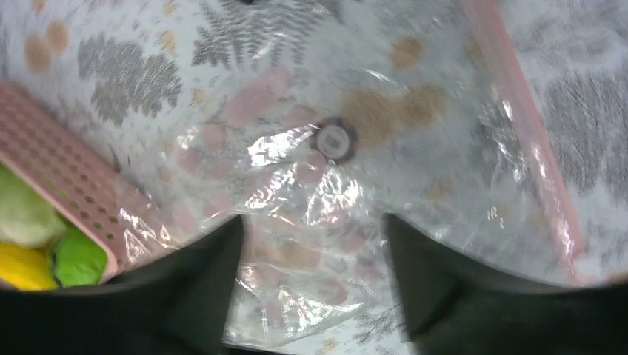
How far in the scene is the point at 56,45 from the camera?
33.3 cm

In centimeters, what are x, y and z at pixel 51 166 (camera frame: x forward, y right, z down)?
(29.9, -25.1, -1.4)

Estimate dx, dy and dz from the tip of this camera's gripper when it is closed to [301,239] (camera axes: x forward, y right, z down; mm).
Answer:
(145, -14, 35)

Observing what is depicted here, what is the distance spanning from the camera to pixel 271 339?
0.34 metres

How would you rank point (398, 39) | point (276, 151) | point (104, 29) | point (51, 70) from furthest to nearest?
point (51, 70), point (104, 29), point (276, 151), point (398, 39)

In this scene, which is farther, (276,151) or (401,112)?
(276,151)

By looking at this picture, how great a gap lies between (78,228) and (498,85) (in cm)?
38.4

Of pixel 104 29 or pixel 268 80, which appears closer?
pixel 268 80

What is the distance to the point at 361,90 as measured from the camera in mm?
245

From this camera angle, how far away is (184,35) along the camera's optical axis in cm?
28.2

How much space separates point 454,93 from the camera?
22.5cm

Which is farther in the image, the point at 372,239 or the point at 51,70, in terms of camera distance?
the point at 51,70

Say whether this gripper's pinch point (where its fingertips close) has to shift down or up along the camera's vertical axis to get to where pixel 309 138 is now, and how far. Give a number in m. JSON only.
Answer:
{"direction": "up", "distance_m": 0.054}

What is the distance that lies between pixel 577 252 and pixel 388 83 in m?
0.18

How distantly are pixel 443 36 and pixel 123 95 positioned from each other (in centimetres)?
30.1

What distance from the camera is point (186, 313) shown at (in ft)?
0.26

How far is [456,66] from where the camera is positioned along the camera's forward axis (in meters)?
0.22

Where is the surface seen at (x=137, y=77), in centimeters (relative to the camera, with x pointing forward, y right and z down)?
(31.0, -17.5, -10.1)

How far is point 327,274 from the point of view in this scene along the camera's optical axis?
0.29m

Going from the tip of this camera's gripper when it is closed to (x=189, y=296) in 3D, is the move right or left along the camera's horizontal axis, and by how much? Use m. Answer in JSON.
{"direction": "left", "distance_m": 0.032}

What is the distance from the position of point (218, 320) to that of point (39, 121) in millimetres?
373

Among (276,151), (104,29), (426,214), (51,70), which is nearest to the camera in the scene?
(426,214)

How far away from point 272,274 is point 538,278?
0.734 feet

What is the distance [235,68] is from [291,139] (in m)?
0.08

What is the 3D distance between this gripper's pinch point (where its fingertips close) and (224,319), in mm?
58

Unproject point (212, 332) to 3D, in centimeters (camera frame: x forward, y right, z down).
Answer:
(9.9, -3.3, 4.7)

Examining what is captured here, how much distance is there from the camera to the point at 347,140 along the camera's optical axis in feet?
0.85
